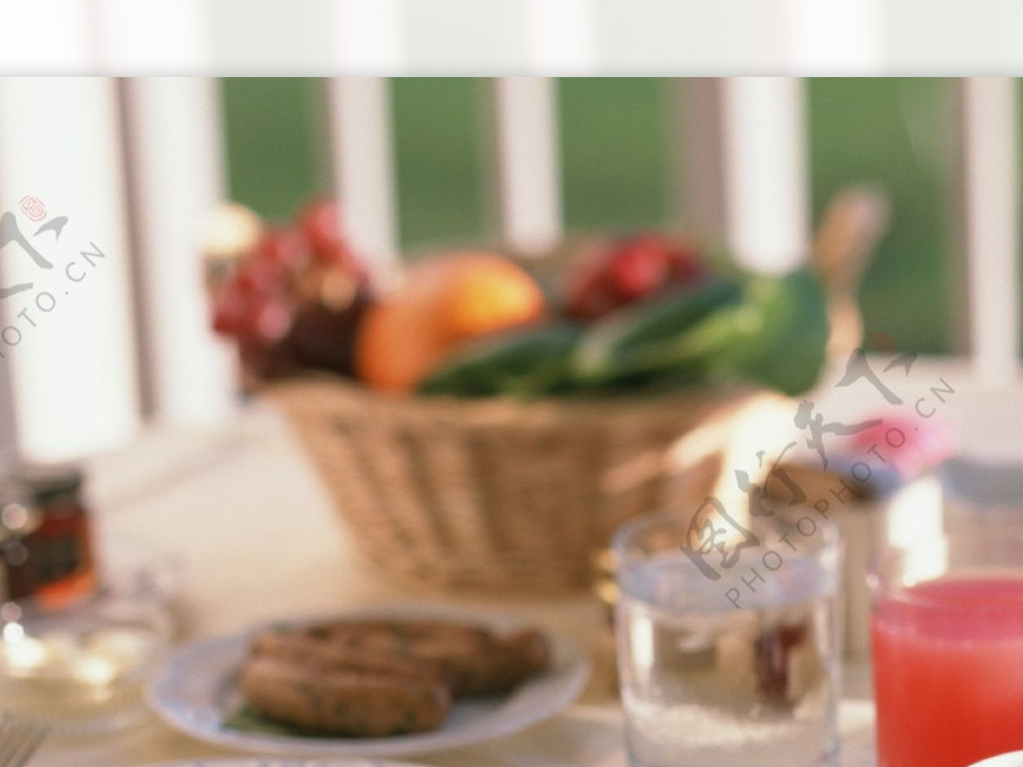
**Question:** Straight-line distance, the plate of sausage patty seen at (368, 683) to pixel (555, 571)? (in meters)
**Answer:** about 0.24m

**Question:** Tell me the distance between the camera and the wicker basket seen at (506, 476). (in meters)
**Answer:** about 1.42m

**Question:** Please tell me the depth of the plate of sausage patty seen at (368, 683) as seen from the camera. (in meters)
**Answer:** about 1.24m

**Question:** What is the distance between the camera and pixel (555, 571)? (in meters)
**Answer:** about 1.46m

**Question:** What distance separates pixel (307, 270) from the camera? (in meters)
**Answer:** about 1.48m

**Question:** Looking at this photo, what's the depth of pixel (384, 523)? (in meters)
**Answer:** about 1.48m

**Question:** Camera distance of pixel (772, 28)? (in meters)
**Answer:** about 1.41m

